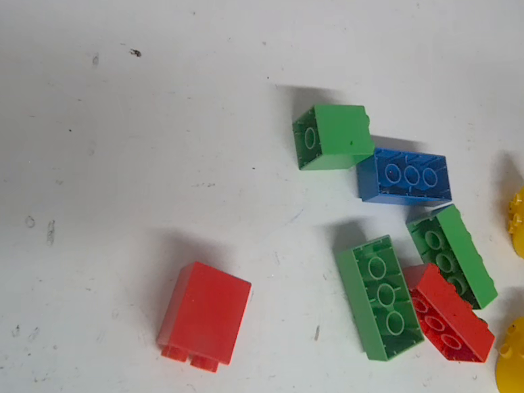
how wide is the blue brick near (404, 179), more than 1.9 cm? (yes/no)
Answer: yes
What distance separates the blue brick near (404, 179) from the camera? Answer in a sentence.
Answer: The camera is separated from the blue brick near (404, 179) by 31.0 cm.
